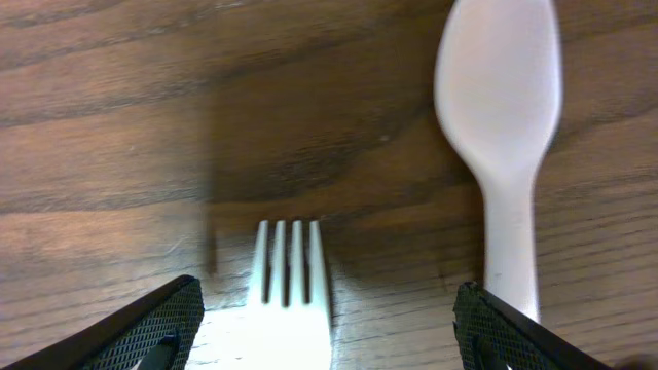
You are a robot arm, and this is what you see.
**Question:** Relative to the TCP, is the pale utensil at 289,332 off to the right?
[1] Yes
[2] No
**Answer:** 2

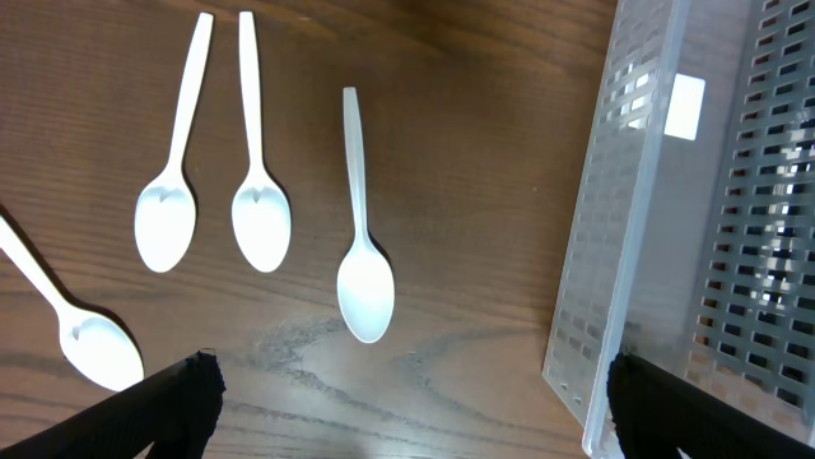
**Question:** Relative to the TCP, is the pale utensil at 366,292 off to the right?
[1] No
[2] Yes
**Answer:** 1

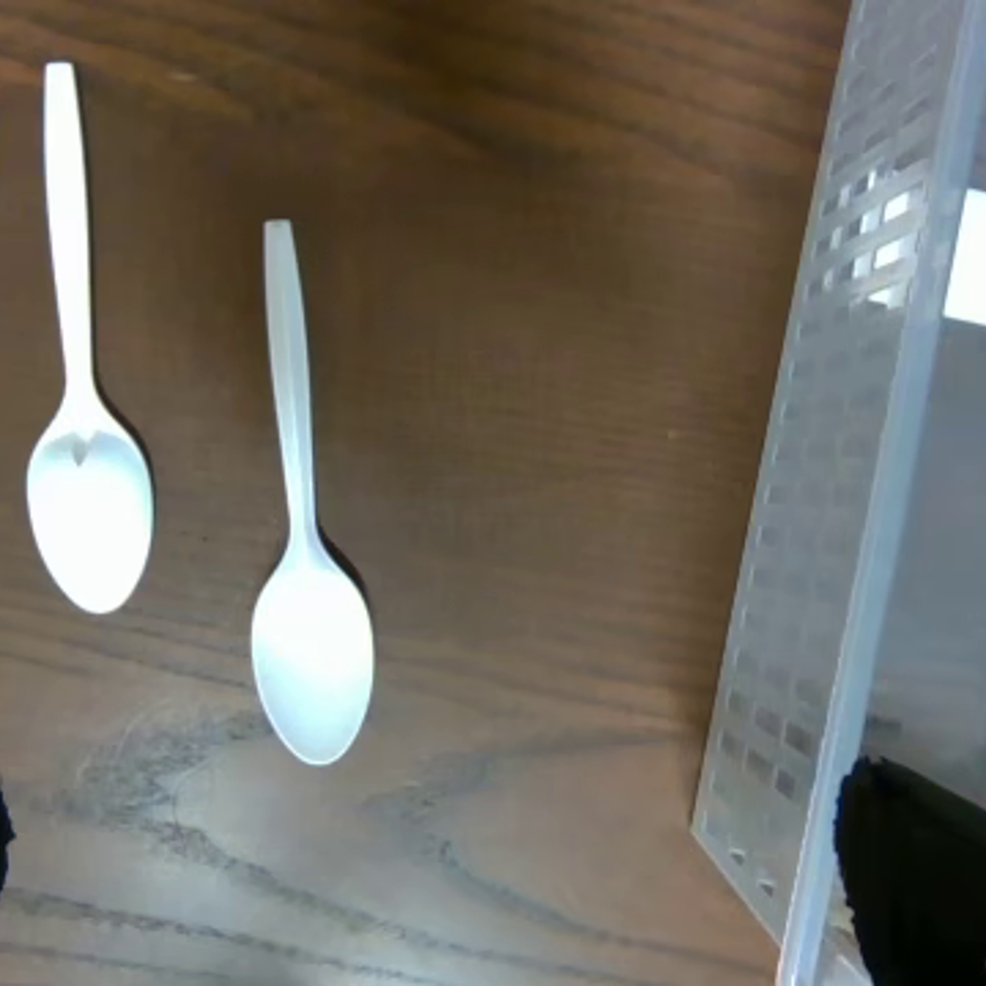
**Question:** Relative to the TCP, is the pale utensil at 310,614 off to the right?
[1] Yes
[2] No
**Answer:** 2

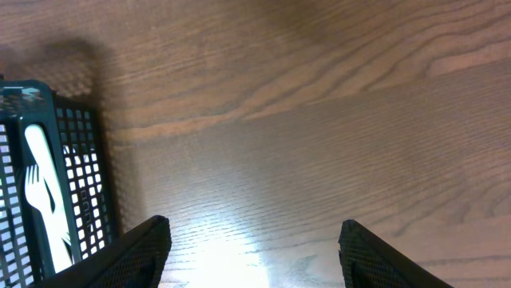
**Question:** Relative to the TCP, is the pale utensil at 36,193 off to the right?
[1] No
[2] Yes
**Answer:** 1

